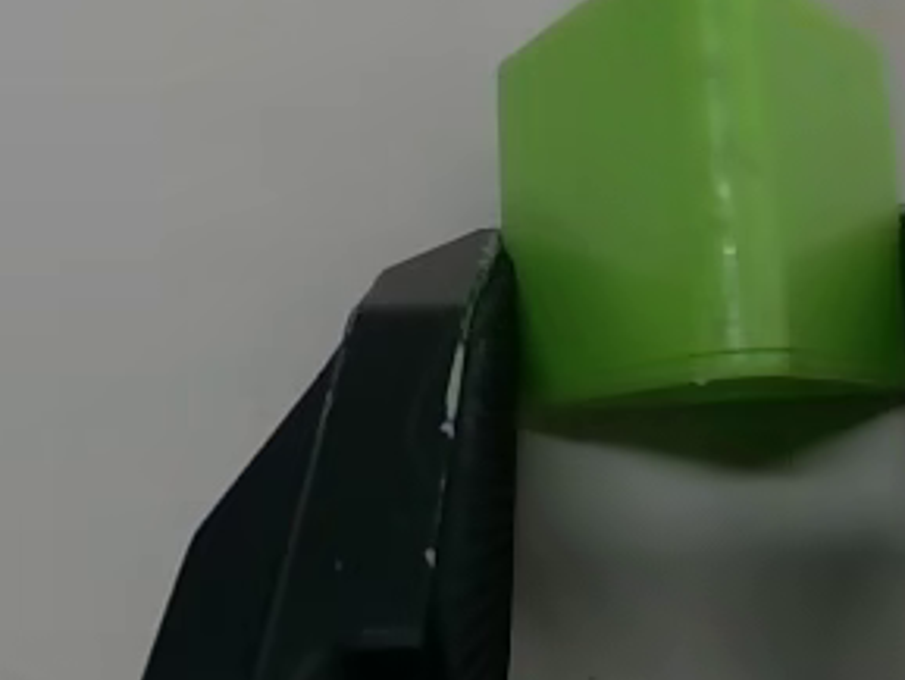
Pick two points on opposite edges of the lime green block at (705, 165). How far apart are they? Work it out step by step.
Physical size ≈ 3.0 cm
Edges: (505, 176), (893, 155)
Size in pixels = √((893 − 505)² + (176 − 155)²) = 389 px
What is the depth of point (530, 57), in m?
0.096
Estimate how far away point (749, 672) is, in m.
0.087
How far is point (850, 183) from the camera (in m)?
0.089
